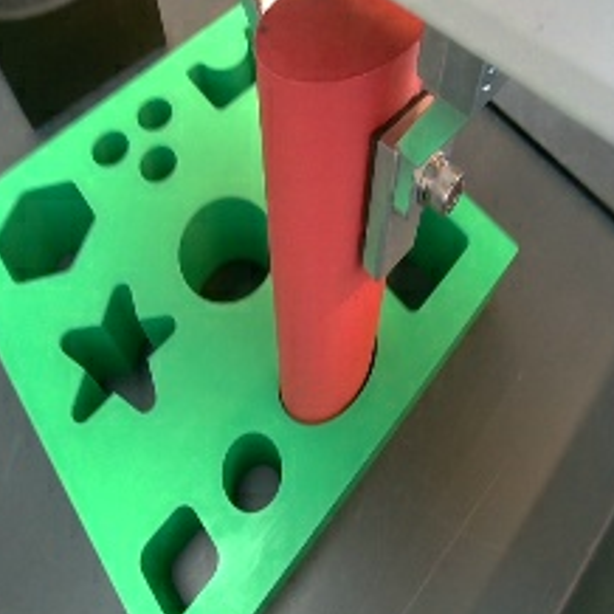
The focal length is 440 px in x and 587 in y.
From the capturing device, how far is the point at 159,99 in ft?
0.92

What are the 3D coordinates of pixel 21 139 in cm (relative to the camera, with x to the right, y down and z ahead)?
(-21.7, -9.5, 33.0)

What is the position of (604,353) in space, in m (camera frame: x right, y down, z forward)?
(0.186, 0.022, 0.273)

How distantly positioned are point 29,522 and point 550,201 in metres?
0.36

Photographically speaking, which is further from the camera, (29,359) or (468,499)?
(468,499)

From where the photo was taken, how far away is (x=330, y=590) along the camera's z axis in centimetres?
22.4

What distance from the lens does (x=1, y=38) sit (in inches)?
11.28

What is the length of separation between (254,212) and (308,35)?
0.14m

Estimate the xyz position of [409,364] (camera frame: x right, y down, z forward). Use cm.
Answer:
(5.0, 2.1, 21.6)

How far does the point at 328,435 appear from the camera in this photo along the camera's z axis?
20.2cm

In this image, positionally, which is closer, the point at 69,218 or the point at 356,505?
the point at 356,505

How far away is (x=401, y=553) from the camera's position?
0.23 metres

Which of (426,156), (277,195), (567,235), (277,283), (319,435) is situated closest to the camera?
(426,156)

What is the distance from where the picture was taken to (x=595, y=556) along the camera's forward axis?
22.8 cm

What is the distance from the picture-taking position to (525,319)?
28.1cm

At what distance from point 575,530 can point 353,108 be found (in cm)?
22.1

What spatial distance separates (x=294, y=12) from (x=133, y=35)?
11.35 inches

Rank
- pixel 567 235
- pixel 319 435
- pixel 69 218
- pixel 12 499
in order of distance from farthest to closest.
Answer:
pixel 567 235, pixel 69 218, pixel 12 499, pixel 319 435

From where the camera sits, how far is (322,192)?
12.9cm

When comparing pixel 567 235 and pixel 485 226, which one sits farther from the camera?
pixel 567 235

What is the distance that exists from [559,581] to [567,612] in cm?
1.1

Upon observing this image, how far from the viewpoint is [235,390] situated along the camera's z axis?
0.688 ft

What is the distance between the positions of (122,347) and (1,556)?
0.10m
